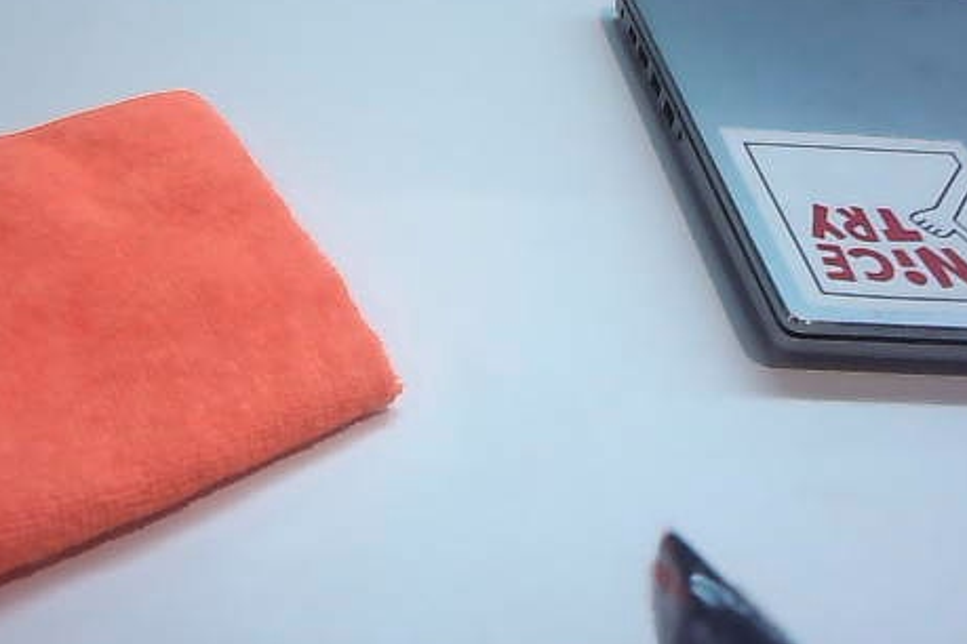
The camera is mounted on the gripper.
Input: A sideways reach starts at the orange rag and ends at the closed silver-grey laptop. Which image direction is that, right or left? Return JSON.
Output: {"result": "right"}
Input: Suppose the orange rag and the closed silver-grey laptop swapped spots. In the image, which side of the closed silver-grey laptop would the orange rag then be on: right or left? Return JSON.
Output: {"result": "right"}
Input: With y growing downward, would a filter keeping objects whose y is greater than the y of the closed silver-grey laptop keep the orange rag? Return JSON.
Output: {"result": "yes"}
